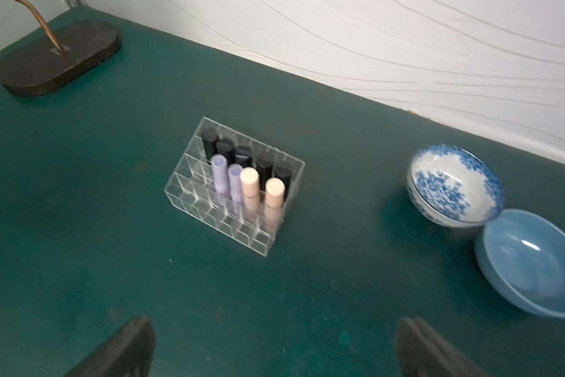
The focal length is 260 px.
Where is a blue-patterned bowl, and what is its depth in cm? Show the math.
Position in the image: (454, 187)
Opposite edges: (407, 186), (501, 186)
Apparent span = 501 - 407 = 94 px
Real span ≈ 12.6 cm
Depth = focal length · real span / apparent span = 260 · 12.6 / 94 = 34.9 cm
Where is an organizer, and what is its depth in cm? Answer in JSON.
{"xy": [251, 233], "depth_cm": 34.1}
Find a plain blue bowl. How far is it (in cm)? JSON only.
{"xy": [535, 266], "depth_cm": 32.6}
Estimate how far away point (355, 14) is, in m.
0.423
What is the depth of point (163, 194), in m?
0.364
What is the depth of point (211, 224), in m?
0.344
